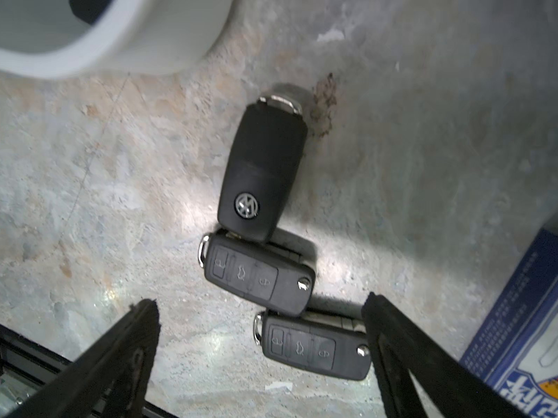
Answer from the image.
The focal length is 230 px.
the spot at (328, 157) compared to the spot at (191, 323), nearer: the spot at (328, 157)
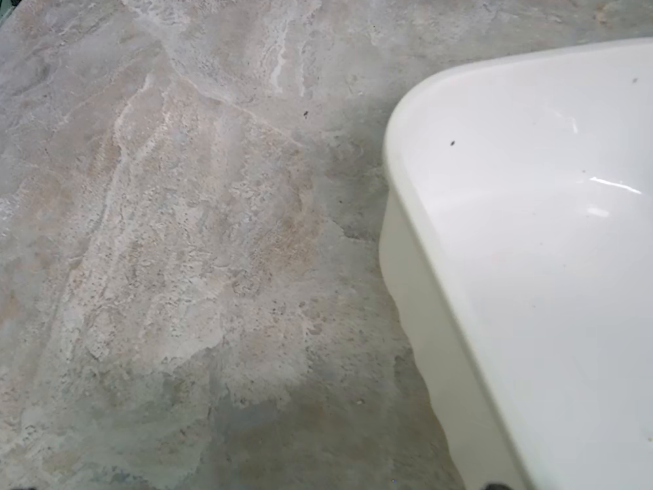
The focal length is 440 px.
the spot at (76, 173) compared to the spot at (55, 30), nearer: the spot at (76, 173)
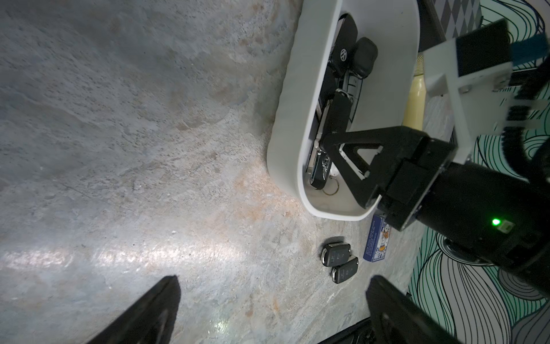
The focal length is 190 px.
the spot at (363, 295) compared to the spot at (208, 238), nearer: the spot at (208, 238)
